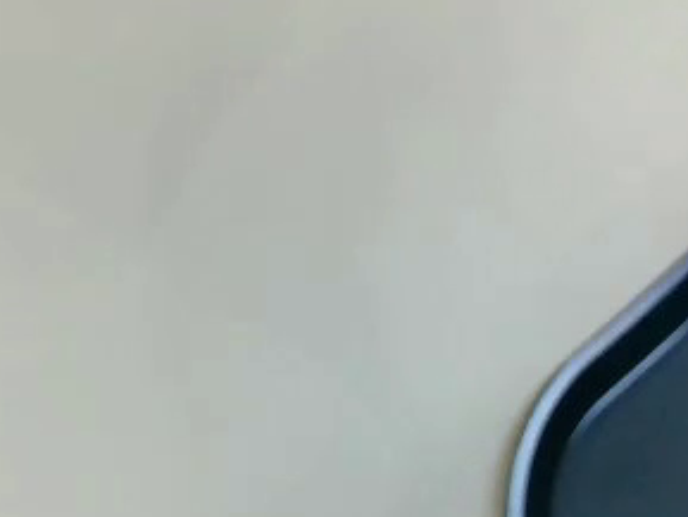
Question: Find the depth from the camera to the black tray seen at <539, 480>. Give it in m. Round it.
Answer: 0.23

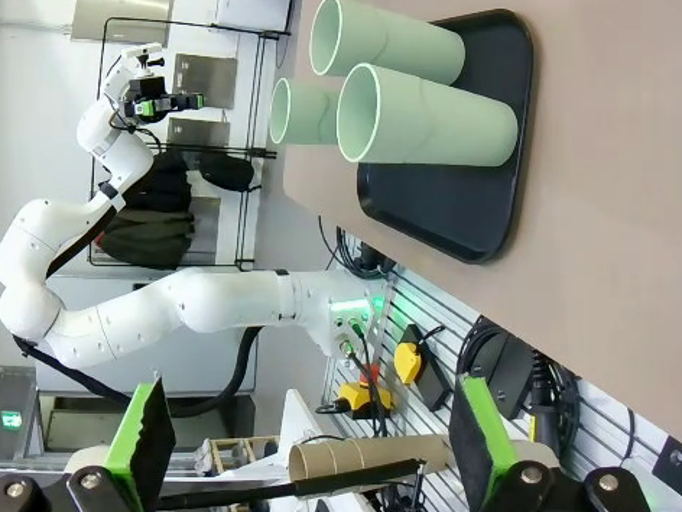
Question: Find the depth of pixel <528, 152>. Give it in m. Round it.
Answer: 0.47

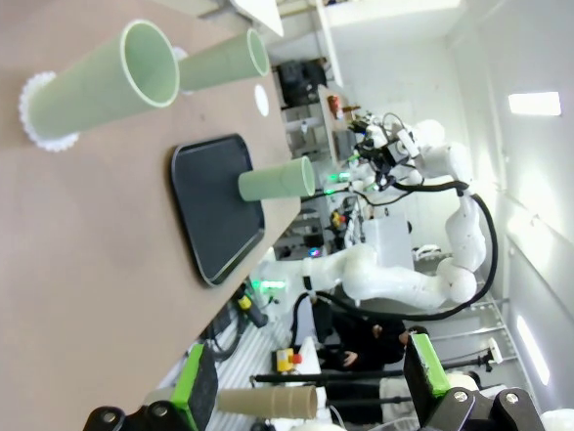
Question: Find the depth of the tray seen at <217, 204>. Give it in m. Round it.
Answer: 0.70

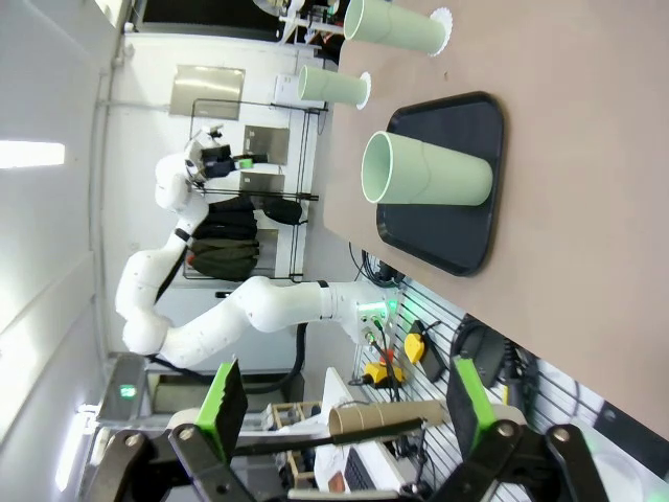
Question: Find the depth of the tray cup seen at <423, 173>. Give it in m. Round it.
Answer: 0.42

